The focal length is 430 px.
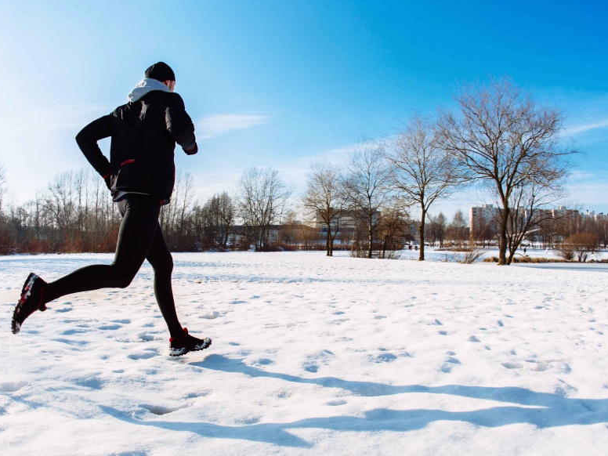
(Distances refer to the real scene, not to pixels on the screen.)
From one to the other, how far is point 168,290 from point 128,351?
1.79 ft

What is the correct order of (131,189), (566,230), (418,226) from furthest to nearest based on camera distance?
(566,230) > (418,226) > (131,189)

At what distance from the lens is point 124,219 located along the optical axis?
9.05 ft

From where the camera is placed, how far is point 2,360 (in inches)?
110

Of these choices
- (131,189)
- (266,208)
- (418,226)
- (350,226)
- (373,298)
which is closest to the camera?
(131,189)

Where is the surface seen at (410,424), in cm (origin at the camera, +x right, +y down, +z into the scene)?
(49, 90, 190)

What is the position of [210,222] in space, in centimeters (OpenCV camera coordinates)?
(-1106, -67, 5293)

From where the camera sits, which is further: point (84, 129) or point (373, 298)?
point (373, 298)

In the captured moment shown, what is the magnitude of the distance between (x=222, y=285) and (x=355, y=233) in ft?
80.0

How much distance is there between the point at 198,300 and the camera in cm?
572

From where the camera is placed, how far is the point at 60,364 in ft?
8.92

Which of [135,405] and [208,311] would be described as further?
[208,311]

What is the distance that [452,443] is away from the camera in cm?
171

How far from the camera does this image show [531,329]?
3813mm

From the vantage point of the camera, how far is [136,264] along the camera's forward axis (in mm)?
2725

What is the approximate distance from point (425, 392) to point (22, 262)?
18034 millimetres

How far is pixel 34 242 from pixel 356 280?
42.2m

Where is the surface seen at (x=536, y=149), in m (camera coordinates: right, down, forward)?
(10.66, -3.58, 18.53)

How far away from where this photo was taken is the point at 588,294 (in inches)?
258

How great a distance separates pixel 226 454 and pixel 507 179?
20386mm

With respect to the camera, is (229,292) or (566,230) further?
(566,230)

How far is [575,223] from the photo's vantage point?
2796 inches

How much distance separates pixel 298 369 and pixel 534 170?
64.0 ft
